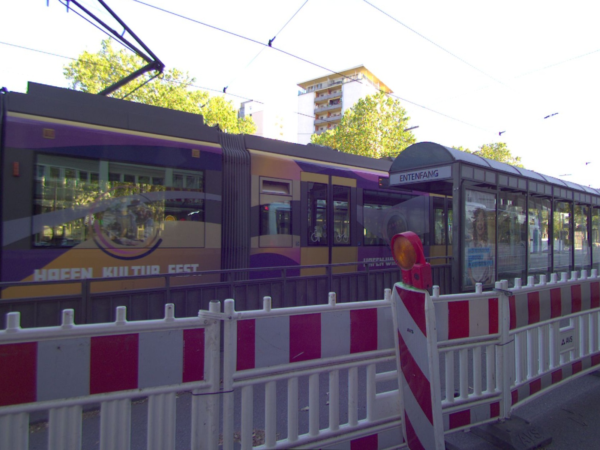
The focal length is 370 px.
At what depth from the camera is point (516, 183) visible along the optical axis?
8.06 metres

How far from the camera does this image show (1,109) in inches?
189

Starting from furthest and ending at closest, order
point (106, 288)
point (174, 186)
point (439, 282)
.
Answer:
point (439, 282)
point (174, 186)
point (106, 288)

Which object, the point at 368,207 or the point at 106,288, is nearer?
the point at 106,288

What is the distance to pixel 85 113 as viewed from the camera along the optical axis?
5.39 metres

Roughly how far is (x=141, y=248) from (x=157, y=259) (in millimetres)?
295

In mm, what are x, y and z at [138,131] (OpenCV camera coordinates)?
(-2479, -1378, 5697)

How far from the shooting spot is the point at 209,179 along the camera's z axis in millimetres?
6368

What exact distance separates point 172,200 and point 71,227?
1.42 m

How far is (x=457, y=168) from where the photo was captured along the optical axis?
22.1 ft

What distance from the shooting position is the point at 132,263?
5.54 metres

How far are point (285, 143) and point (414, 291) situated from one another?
3.66 m

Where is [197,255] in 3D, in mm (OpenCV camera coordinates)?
(-1701, 485, 6156)

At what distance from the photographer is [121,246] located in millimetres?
5461

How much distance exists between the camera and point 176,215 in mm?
5921

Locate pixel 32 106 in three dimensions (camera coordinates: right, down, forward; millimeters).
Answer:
(-3661, -1558, 5073)

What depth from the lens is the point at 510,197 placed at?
11468mm

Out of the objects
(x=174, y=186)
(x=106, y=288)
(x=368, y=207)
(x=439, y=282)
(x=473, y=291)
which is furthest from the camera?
(x=368, y=207)

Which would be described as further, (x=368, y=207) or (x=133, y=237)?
(x=368, y=207)

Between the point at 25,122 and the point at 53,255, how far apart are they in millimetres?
1712

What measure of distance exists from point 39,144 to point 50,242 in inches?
49.7

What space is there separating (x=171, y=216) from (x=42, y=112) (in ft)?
7.11

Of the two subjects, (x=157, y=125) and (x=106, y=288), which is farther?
(x=157, y=125)
